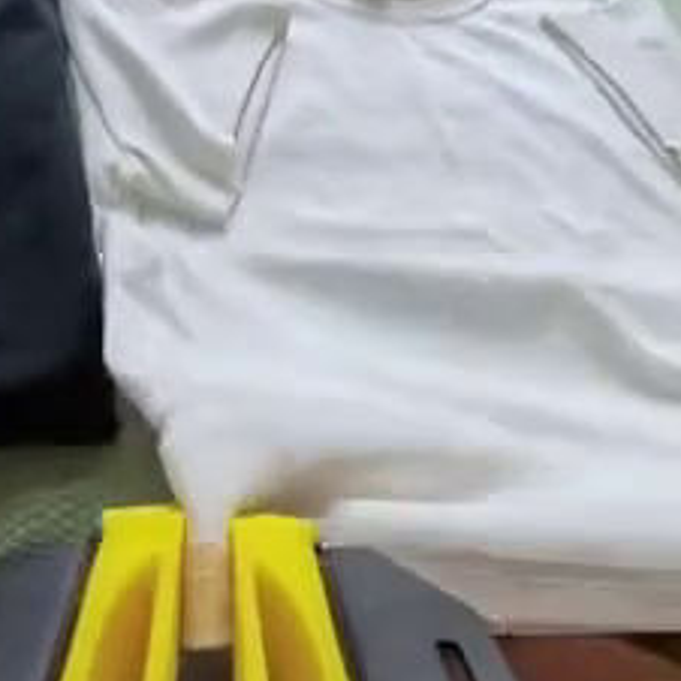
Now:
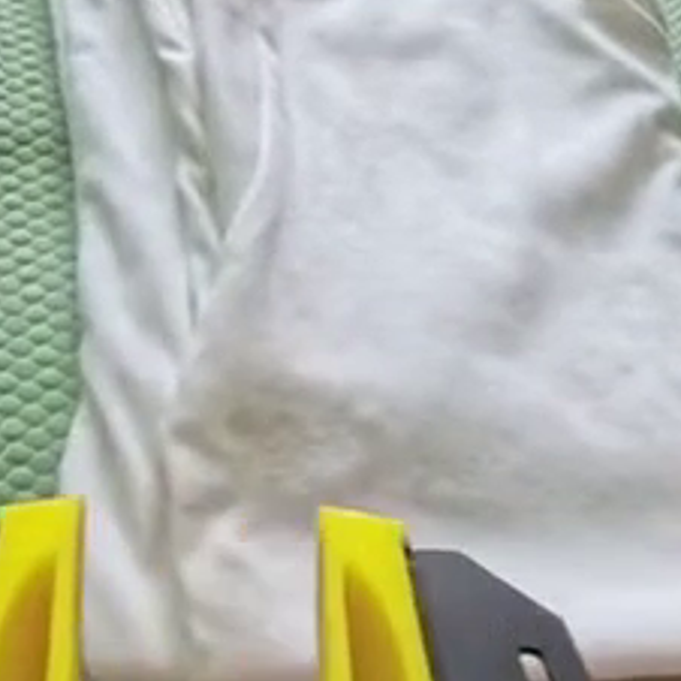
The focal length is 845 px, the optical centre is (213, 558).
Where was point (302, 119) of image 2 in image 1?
[384, 152]
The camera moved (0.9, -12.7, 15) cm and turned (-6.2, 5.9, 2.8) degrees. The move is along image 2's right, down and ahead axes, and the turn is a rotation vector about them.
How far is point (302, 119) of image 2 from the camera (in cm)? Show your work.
Match in image 1: (384, 152)
Lens distortion: too large to triangulate
Depth ≈ 28.0 cm
